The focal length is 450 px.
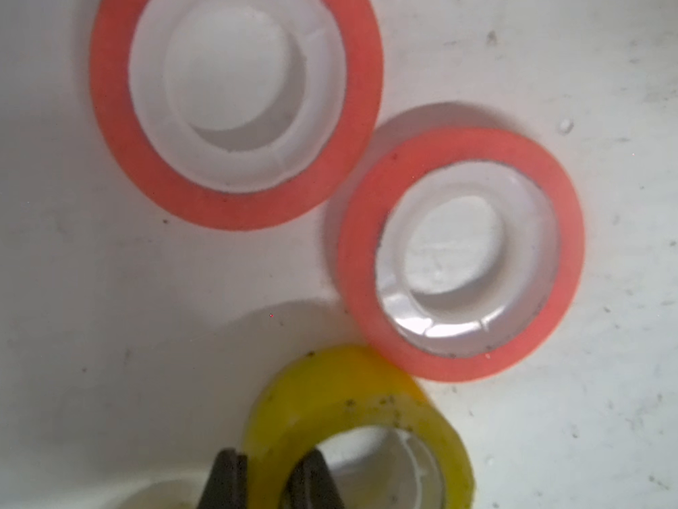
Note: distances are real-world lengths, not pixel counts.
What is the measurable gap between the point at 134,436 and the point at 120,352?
0.064ft

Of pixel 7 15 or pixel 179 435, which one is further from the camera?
pixel 179 435

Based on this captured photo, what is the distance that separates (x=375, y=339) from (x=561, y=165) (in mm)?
52

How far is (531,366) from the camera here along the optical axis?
118 millimetres

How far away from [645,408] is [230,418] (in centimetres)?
10.3

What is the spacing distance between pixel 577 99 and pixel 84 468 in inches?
5.20

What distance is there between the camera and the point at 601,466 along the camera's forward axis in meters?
0.132

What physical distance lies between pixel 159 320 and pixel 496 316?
0.074 meters

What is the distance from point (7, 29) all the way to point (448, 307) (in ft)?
0.339

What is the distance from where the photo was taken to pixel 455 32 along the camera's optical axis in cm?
9.2

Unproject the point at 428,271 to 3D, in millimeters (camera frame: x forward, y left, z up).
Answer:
(104, -19, -3)

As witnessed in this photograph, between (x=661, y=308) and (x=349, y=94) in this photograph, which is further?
(x=661, y=308)

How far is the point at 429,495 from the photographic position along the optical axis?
0.353 ft

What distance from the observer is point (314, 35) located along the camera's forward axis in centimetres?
8.4

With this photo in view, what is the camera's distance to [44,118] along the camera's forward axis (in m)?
0.078

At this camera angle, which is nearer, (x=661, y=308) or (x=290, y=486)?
(x=290, y=486)

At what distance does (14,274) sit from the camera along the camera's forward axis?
0.085 m

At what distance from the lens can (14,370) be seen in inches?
3.55

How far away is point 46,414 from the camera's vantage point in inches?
3.72

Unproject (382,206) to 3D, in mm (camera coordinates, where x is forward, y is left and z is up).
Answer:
(95, -8, 10)

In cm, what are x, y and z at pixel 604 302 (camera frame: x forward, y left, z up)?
(11.8, -6.0, -1.0)
